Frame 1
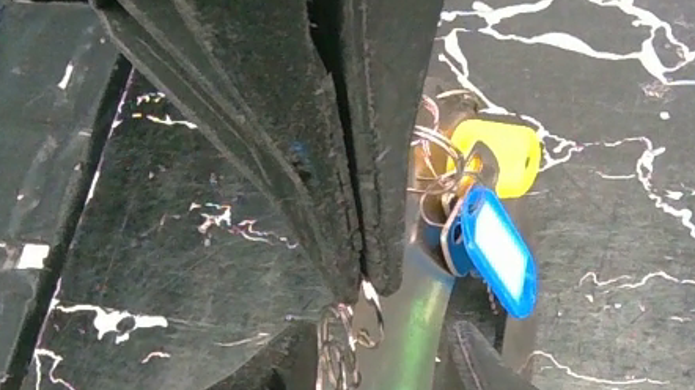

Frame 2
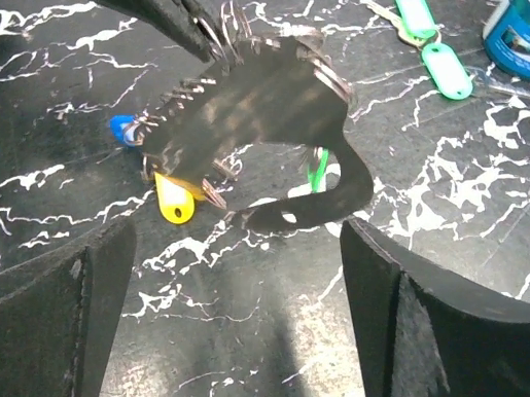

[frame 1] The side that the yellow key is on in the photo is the right.
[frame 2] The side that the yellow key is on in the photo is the left.
